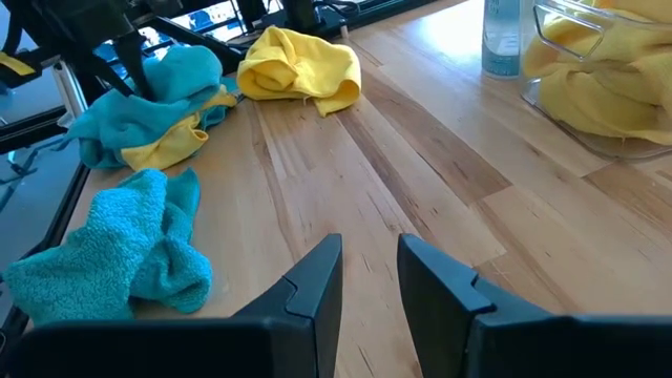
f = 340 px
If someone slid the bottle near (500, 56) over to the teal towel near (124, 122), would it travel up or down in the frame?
down
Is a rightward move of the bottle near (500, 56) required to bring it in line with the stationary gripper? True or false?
False.
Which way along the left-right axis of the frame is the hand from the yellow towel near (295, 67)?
right
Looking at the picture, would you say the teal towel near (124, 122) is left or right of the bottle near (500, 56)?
left
